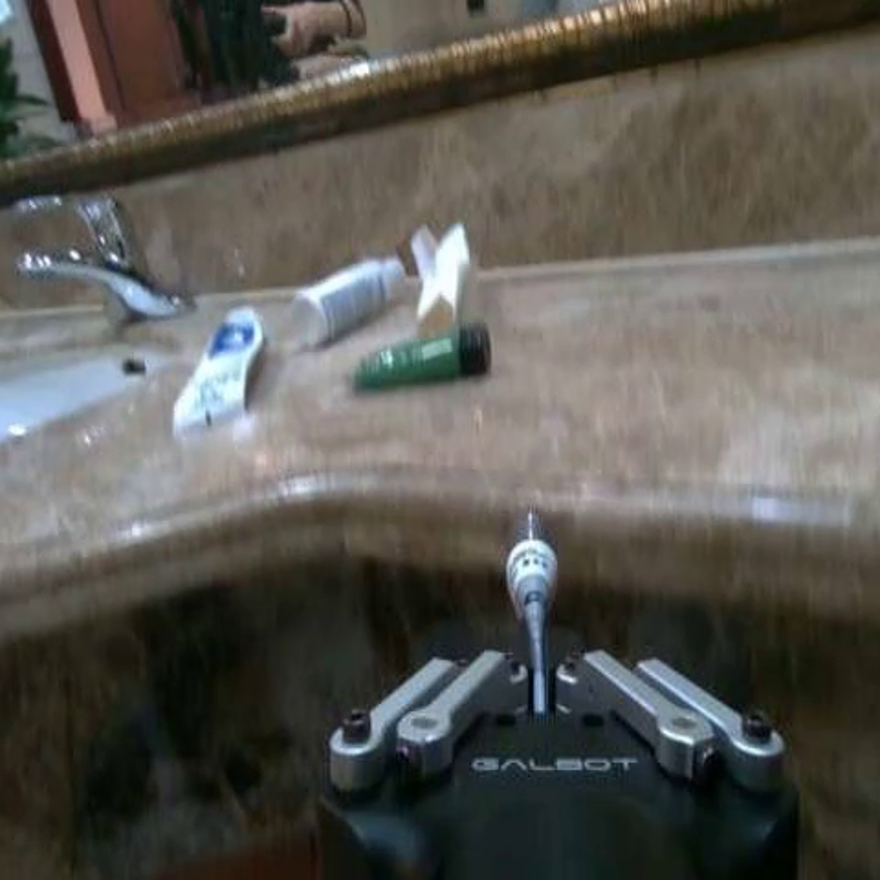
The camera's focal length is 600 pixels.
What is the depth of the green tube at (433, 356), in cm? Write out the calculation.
True span ~ 9.3 cm
Edge pixels: (357, 369), (487, 347)
Span in pixels = sqrt((487 - 357)**2 + (369 - 347)**2) = 132 px
Depth = focal length * true span / span in pixels = 600 * 9.3 / 132 = 42.3 cm
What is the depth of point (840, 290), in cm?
43.5
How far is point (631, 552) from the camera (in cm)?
26.4
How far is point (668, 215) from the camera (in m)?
0.574
